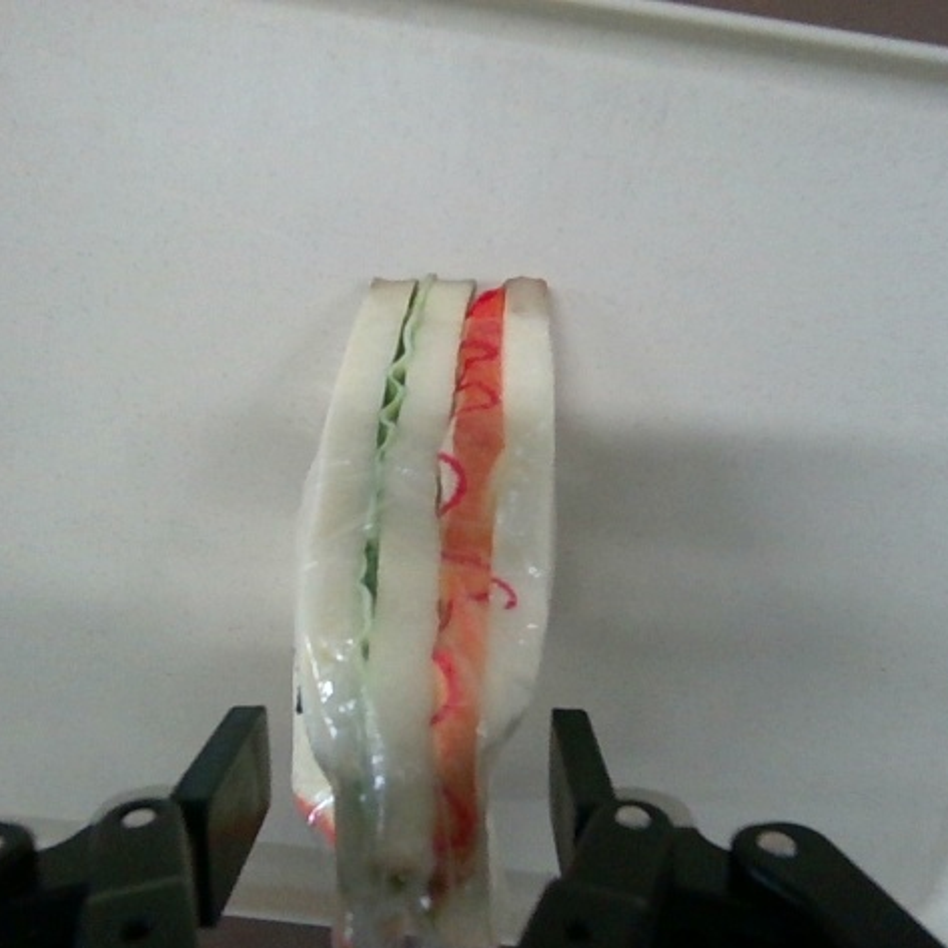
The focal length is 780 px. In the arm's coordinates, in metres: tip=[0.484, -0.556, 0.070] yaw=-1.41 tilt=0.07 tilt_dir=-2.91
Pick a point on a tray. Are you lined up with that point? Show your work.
Tray: at (111, 219)
Going straight down, the gripper lands at: (412, 740)
Gap right in the picture ~ -0.077 m
Gap up in the picture ~ 0.112 m
Picture right, in the arm's axes = (cos(yaw), sin(yaw)) = (cos(-1.41), sin(-1.41)) = (0.160, -0.987)
Picture up, in the arm's axes = (-sin(yaw), cos(yaw)) = (0.987, 0.160)
Move = gap right * picture right + gap up * picture up = -0.077 * (0.160, -0.987) + 0.112 * (0.987, 0.160) = (0.098, 0.094) m
Goal = tip + move = (0.484, -0.556) + (0.098, 0.094) = (0.582, -0.462) m
Distance to move = sqrt(0.098**2 + 0.094**2) = 0.136 m
Lined up (within 0.02 m)? 0.136 >= 0.02, so no
